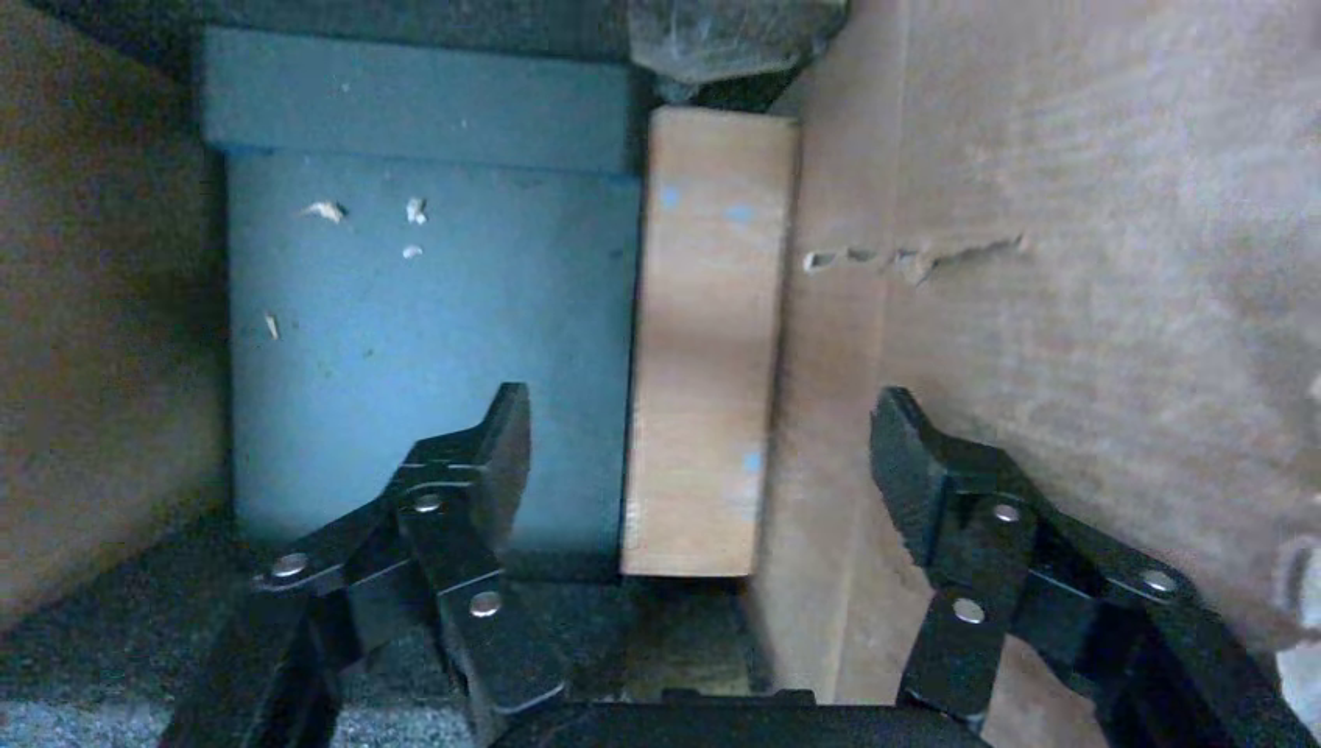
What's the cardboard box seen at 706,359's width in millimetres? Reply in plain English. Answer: My estimate is 54 mm.
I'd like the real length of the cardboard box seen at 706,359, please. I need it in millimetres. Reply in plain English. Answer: Probably 176 mm.
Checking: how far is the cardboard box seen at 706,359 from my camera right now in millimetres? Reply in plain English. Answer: Somewhere near 254 mm.
